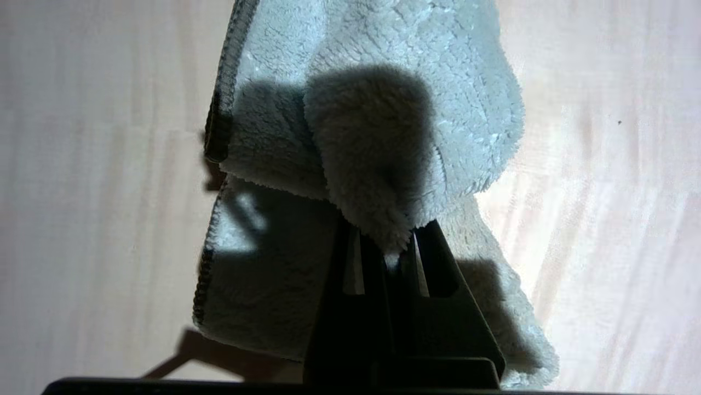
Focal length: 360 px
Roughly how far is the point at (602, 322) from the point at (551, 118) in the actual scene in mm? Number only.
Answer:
108
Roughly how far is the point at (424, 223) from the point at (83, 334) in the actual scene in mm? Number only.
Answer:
164
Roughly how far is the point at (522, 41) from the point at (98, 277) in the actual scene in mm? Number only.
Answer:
214
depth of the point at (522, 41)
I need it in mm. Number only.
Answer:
156
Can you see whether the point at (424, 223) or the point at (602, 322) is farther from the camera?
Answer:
point at (602, 322)
